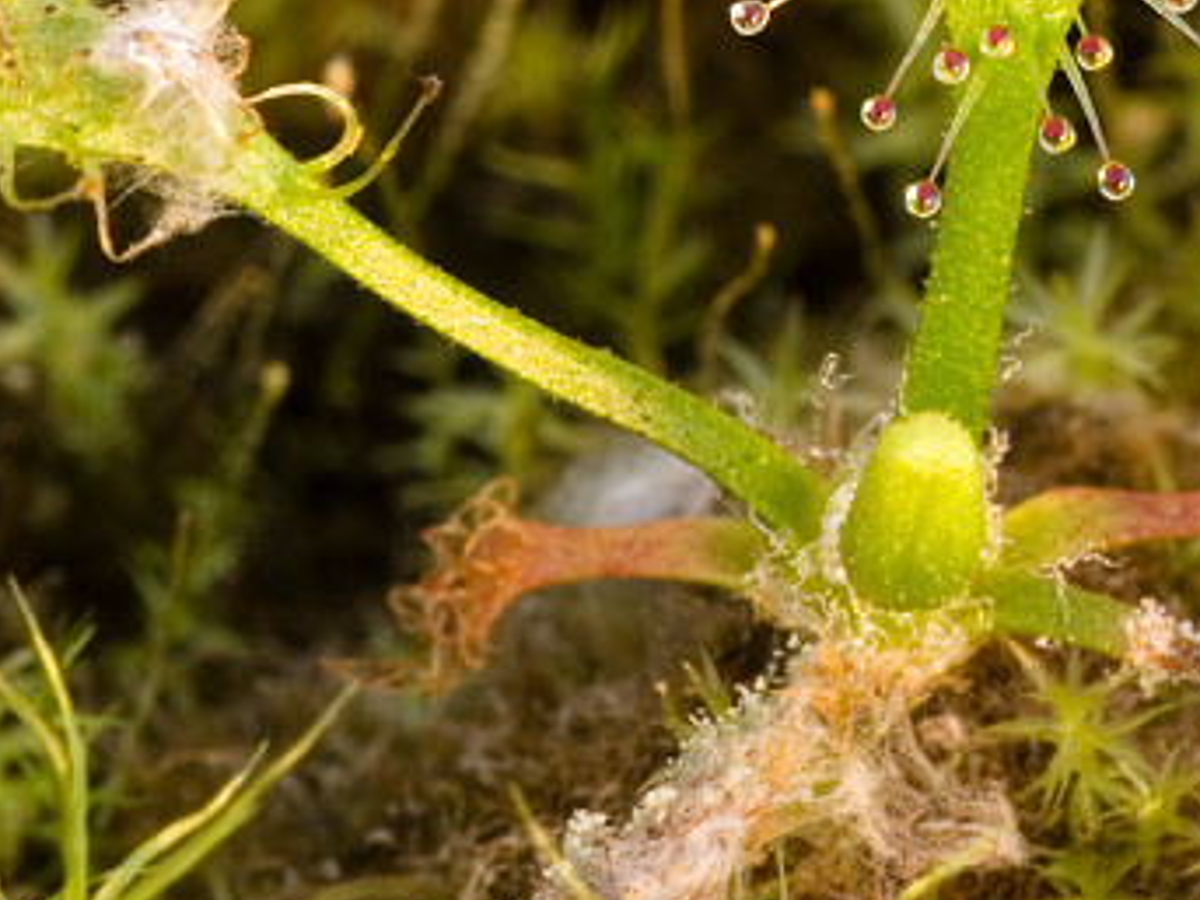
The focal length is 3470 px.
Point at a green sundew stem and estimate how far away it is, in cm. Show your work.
Location: (526, 344)
Edge pixels: (232, 169), (820, 513)
Size in the image = √((820 − 232)² + (513 − 169)²) = 681 px
Actual size ≈ 1.3 cm
Depth = focal length × actual size / size in the image = 3470 × 1.3 / 681 = 6.6 cm
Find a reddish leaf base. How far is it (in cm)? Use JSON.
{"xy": [547, 558], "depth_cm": 6.8}
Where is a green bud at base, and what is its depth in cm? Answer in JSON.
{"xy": [918, 516], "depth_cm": 6.4}
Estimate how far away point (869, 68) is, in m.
0.090
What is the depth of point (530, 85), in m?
0.089
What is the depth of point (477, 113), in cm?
8.9
